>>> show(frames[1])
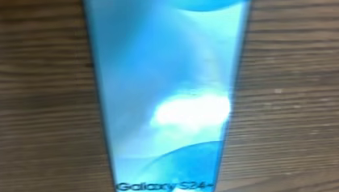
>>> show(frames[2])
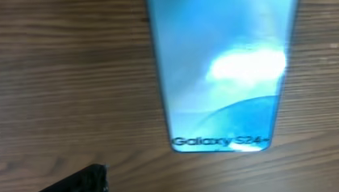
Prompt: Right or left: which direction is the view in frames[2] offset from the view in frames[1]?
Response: left

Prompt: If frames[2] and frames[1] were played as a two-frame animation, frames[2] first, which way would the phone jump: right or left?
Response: left

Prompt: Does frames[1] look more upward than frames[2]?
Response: yes

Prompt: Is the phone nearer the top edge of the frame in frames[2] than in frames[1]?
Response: yes

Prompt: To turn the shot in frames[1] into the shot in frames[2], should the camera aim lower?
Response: yes

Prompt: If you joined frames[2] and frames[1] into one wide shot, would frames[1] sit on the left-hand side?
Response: no

